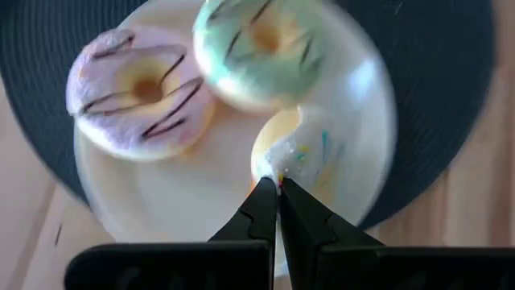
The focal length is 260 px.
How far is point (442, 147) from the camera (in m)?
0.18
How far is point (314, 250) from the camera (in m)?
0.06
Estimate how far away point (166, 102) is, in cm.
15.1
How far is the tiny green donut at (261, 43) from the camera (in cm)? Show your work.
True size ≈ 7.8 cm
Opposite edges: (195, 54), (325, 54)
Size in pixels = 325 − 195 = 130 px
Depth = focal length × true size ÷ size in pixels = 260 × 7.8 ÷ 130 = 15.6 cm
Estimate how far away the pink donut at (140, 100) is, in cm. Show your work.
True size ≈ 8.1 cm
Opposite edges: (107, 31), (165, 156)
Size in pixels = √((165 − 107)² + (156 − 31)²) = 138 px
Depth = focal length × true size ÷ size in pixels = 260 × 8.1 ÷ 138 = 15.3 cm
